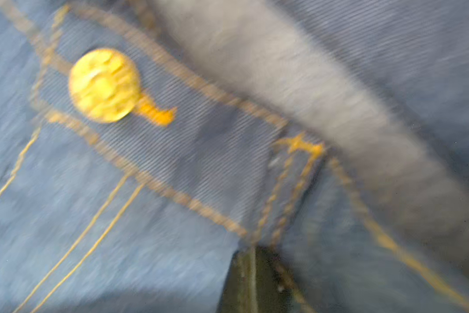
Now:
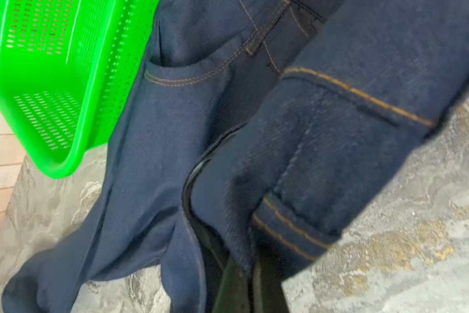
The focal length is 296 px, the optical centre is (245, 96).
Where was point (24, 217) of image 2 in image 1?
out of view
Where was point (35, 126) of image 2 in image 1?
out of view
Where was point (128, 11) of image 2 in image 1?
out of view
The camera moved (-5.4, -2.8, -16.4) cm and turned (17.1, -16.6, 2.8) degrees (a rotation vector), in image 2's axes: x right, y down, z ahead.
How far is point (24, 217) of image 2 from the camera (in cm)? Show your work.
In image 1: out of view, so can't triangulate
Depth ≈ 57.8 cm
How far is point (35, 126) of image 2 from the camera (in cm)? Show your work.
In image 1: out of view, so can't triangulate
Depth ≈ 37.5 cm
